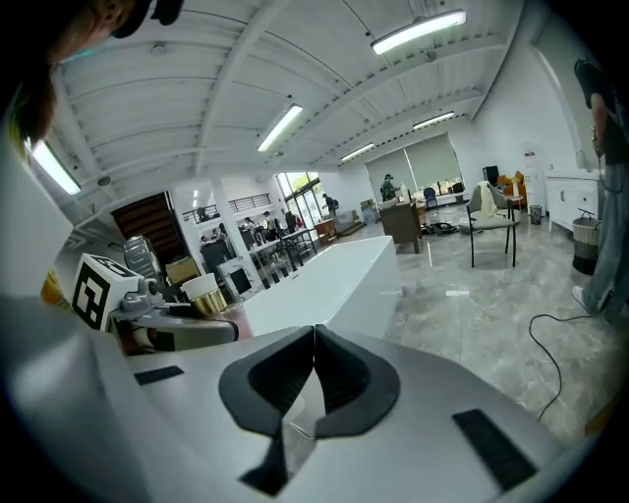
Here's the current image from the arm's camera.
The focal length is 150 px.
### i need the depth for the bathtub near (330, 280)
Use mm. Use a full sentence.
In camera coordinates, the bathtub near (330, 280) has a depth of 1496 mm.

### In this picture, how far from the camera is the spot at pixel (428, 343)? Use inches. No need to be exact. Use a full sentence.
The depth of the spot at pixel (428, 343) is 28 in.

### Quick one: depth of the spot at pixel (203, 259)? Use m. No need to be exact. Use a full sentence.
The spot at pixel (203, 259) sits 2.78 m from the camera.

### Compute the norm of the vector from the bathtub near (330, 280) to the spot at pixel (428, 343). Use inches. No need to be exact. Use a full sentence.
Measured in 3D, the distance from the bathtub near (330, 280) to the spot at pixel (428, 343) is 39 in.

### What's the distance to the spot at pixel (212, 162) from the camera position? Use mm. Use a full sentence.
The estimated depth of the spot at pixel (212, 162) from the camera is 2475 mm.

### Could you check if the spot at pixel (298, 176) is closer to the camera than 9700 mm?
yes

